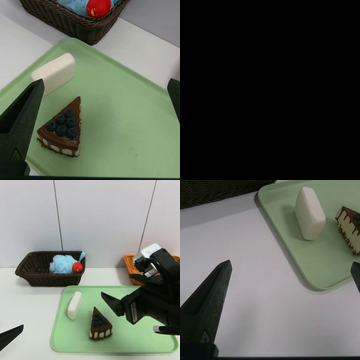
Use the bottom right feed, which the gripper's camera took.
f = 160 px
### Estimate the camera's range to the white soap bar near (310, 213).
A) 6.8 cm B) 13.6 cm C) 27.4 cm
C) 27.4 cm

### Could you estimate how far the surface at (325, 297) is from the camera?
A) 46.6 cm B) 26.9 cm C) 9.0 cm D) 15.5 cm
B) 26.9 cm

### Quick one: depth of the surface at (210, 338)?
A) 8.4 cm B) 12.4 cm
A) 8.4 cm

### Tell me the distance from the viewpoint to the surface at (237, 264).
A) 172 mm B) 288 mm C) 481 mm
B) 288 mm

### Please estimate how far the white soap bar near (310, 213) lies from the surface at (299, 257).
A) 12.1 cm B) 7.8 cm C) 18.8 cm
B) 7.8 cm

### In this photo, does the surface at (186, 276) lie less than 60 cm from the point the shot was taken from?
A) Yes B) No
A) Yes

